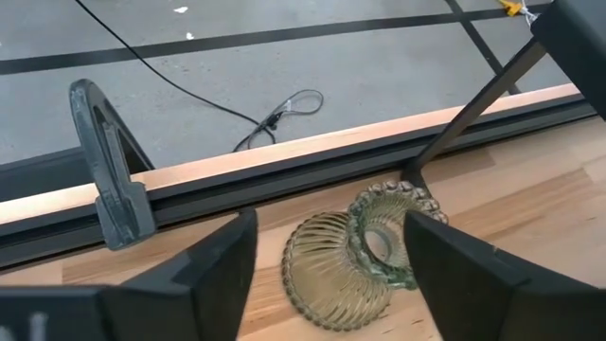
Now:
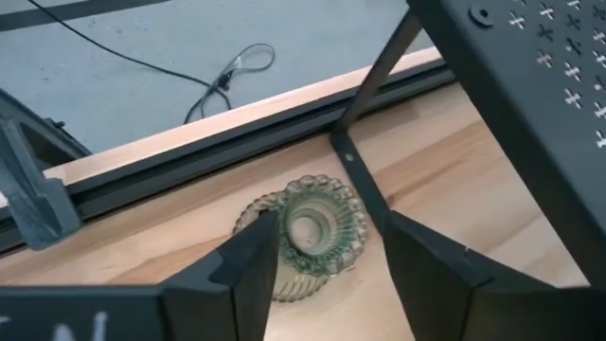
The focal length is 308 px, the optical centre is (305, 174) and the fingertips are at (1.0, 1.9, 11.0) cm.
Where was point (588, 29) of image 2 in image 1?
out of view
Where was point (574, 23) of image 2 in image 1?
out of view
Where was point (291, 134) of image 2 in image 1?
[364, 166]
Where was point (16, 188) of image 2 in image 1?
[110, 185]
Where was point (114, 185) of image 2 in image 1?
[186, 197]
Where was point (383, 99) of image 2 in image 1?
[463, 142]
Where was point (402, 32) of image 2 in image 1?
[517, 64]
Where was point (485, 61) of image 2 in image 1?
out of view
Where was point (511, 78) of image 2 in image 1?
out of view
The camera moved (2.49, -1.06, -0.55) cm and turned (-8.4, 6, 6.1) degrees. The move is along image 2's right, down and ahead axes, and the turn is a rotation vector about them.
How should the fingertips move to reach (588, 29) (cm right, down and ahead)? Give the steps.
Same point in image 1: out of view, so can't triangulate
Depth by eye ≈ 9.8 cm
Right of the camera = (x - centre x) * depth / focal length = (588 - 305) * 9.8 / 308 = 9.0 cm
Down from the camera = (y - centre y) * depth / focal length = (29 - 174) * 9.8 / 308 = -4.6 cm
From the fingertips = (right, down, depth) - fingertips = (9.0, -4.6, 9.8) - (1.0, 1.9, 11.0) = (8.0, -6.5, -1.2) cm
Between the fingers? no
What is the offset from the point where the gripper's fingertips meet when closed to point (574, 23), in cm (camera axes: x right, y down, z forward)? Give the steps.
Same point in image 1: out of view, so can't triangulate
Depth by eye ≈ 9.8 cm
Right of the camera = (x - centre x) * depth / focal length = (574 - 305) * 9.8 / 308 = 8.6 cm
Down from the camera = (y - centre y) * depth / focal length = (23 - 174) * 9.8 / 308 = -4.8 cm
From the fingertips = (right, down, depth) - fingertips = (8.6, -4.8, 9.8) - (1.0, 1.9, 11.0) = (7.6, -6.7, -1.2) cm
Between the fingers? no
